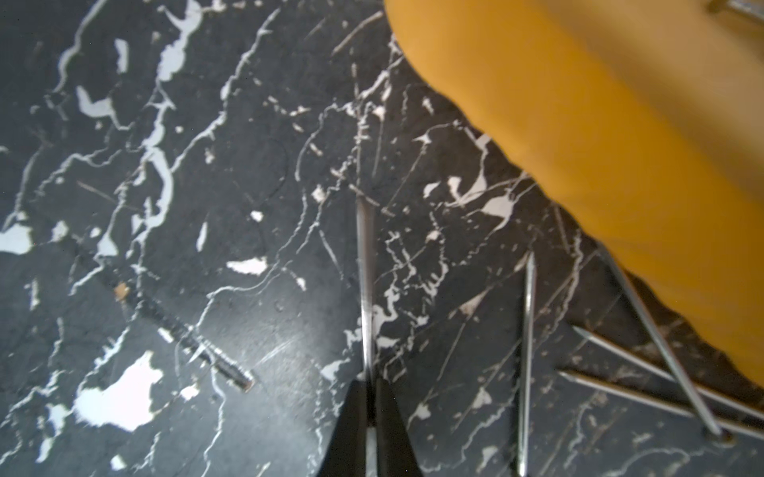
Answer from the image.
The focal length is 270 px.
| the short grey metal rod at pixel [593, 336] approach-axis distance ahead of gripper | 6 millimeters |
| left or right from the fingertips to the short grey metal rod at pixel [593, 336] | right |
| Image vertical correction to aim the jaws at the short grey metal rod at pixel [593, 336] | up |
